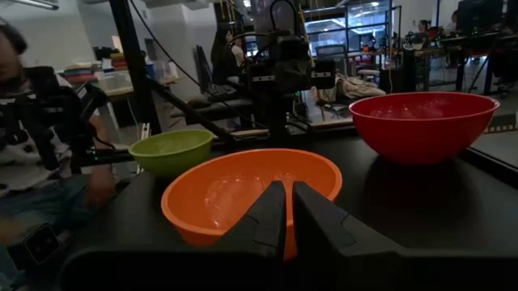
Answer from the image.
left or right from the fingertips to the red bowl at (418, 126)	Right.
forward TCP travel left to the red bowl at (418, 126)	31 cm.
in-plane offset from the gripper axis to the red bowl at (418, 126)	25 cm right and 6 cm down.
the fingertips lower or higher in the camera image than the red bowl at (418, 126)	Lower.
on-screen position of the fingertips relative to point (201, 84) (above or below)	Below.
